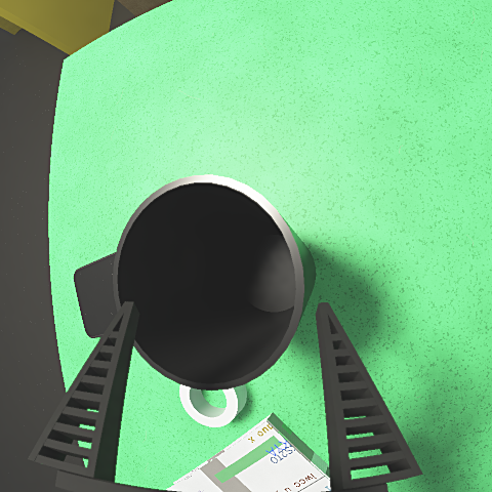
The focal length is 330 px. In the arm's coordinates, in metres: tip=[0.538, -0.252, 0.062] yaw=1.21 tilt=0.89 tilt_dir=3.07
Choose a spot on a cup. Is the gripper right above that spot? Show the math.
Cup: at (212, 281)
Spot straight below the gripper: (296, 284)
Error right in the picture: about -0.049 m
Error up in the picture: about 0.003 m
Picture right, in the arm's axes = (cos(yaw), sin(yaw)) = (cos(1.21), sin(1.21)) = (0.353, 0.936)
Picture up, in the arm's axes = (-sin(yaw), cos(yaw)) = (-0.936, 0.353)
Move = error right * picture right + error up * picture up = -0.049 * (0.353, 0.936) + 0.003 * (-0.936, 0.353) = (-0.020, -0.045) m
Target = tip + move = (0.538, -0.252) + (-0.020, -0.045) = (0.518, -0.297) m
Length of the move = sqrt((-0.020)^2 + (-0.045)^2) = 0.049 m
Lined up (within 0.02 m)? 0.049 >= 0.02, so no
